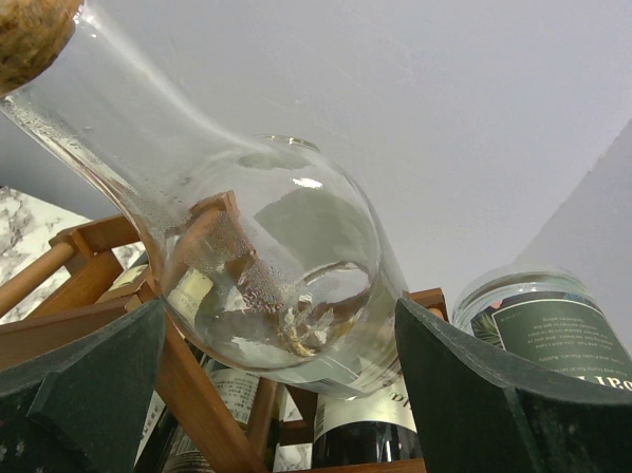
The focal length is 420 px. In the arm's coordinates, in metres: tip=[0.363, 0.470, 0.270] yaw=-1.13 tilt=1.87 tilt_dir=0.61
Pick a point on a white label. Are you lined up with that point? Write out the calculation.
White label: at (389, 405)
Going straight down, the gripper lands at: (215, 415)
Offset right in the picture ≈ 0.103 m
Offset up in the picture ≈ 0.047 m
Picture right, in the arm's axes = (cos(yaw), sin(yaw)) = (cos(-1.13), sin(-1.13)) = (0.427, -0.904)
Picture up, in the arm's axes = (-sin(yaw), cos(yaw)) = (0.904, 0.427)
Move = offset right × picture right + offset up × picture up = 0.103 × (0.427, -0.904) + 0.047 × (0.904, 0.427) = (0.086, -0.073) m
Target = tip + move = (0.363, 0.470) + (0.086, -0.073) = (0.449, 0.397) m
Distance to move = √(0.086² + (-0.073)²) = 0.113 m
Lined up (within 0.02 m)? 0.113 ≥ 0.02, so no
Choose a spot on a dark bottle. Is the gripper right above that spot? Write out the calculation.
Dark bottle: at (372, 428)
Going straight down, the gripper lands at: (215, 415)
Offset right in the picture ≈ 0.093 m
Offset up in the picture ≈ 0.033 m (as if seen from straight overhead; perspective puts the point's pixel below the landing spot)
Picture right, in the arm's axes = (cos(yaw), sin(yaw)) = (cos(-1.13), sin(-1.13)) = (0.427, -0.904)
Picture up, in the arm's axes = (-sin(yaw), cos(yaw)) = (0.904, 0.427)
Move = offset right × picture right + offset up × picture up = 0.093 × (0.427, -0.904) + 0.033 × (0.904, 0.427) = (0.070, -0.070) m
Target = tip + move = (0.363, 0.470) + (0.070, -0.070) = (0.433, 0.400) m
Distance to move = √(0.070² + (-0.070)²) = 0.099 m
Lined up (within 0.02 m)? 0.099 ≥ 0.02, so no
